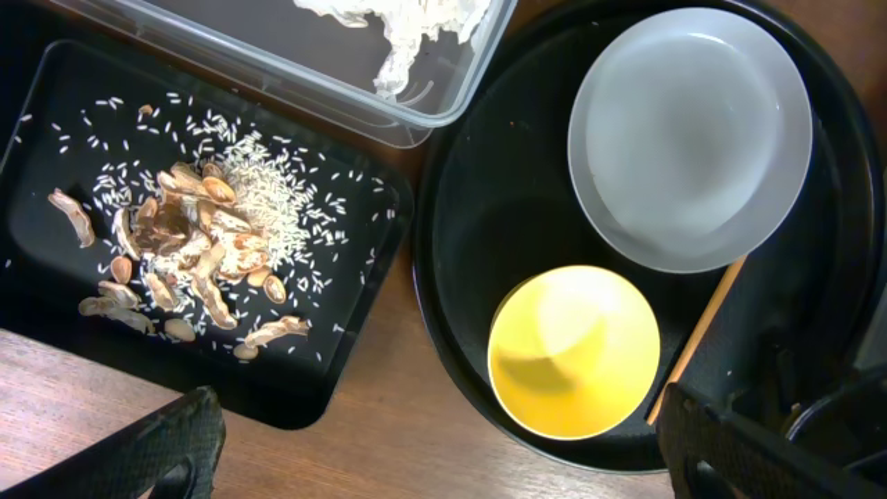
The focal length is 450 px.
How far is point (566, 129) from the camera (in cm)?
33.3
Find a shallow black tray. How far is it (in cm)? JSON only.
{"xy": [275, 388], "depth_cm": 32.4}
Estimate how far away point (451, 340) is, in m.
0.336
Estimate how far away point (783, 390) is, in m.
0.323
